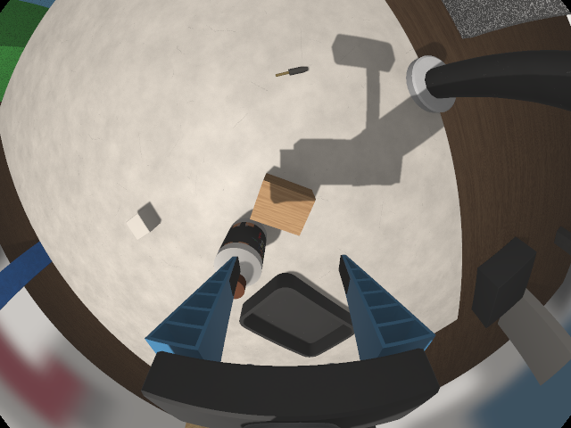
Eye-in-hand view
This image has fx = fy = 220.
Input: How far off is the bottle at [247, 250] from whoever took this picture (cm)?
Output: 24.6 centimeters
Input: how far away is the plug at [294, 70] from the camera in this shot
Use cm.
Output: 23.6 centimeters
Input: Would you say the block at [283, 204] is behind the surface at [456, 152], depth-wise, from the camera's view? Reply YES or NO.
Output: NO
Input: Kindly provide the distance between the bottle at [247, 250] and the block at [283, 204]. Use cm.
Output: 7.1 centimeters
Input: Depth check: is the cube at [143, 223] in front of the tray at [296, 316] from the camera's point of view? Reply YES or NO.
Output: YES
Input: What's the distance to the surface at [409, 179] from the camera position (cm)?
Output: 29.9 centimeters
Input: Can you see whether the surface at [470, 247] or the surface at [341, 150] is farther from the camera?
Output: the surface at [470, 247]
